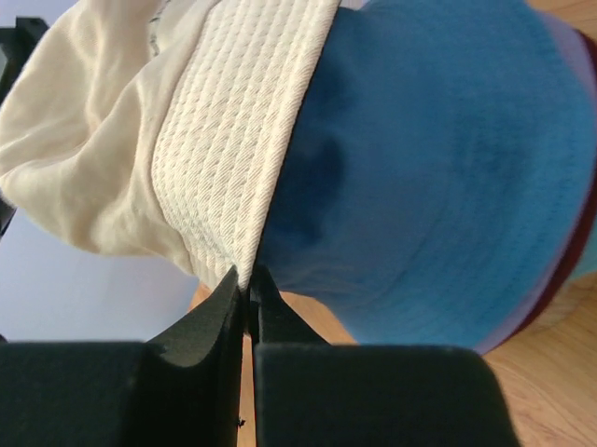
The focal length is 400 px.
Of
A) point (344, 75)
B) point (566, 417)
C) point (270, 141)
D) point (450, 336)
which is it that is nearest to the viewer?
point (270, 141)

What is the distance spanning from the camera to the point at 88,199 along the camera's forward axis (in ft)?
0.541

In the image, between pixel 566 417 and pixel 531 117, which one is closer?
pixel 531 117

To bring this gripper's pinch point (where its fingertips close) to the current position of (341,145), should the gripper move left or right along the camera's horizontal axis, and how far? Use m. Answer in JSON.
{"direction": "right", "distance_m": 0.035}

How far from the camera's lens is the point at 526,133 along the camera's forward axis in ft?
0.560

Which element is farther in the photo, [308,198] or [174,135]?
[308,198]

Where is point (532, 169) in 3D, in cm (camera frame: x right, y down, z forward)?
(9.4, -2.2, 16.9)

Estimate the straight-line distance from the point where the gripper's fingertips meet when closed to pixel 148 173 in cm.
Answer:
5.5

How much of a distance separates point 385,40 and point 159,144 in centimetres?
11.1

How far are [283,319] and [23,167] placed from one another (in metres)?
0.155

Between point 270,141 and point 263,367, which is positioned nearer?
point 263,367

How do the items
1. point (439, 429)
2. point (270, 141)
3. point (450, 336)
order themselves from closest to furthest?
point (439, 429) < point (270, 141) < point (450, 336)

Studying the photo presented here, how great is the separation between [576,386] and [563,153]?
0.170m

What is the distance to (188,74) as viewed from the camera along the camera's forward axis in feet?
0.495

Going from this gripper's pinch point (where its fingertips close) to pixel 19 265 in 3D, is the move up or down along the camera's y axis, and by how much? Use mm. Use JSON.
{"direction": "down", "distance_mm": 70}

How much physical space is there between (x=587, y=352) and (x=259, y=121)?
25.4 centimetres

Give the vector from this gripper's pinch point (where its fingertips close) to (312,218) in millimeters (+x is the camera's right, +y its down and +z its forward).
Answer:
(24, -21, 26)

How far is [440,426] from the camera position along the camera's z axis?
3.1cm

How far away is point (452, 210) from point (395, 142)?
0.040 meters

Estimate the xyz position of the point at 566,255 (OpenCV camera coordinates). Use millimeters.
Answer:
(112, 13, 176)

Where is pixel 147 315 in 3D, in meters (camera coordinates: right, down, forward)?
(-0.358, 0.218, 0.929)

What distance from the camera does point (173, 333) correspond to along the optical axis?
8.3 centimetres

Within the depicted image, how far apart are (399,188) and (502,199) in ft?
0.138

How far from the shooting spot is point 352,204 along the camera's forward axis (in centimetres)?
17.3

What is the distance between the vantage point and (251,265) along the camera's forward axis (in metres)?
0.127

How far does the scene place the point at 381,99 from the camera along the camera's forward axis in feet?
0.561

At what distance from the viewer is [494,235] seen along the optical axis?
17.6cm
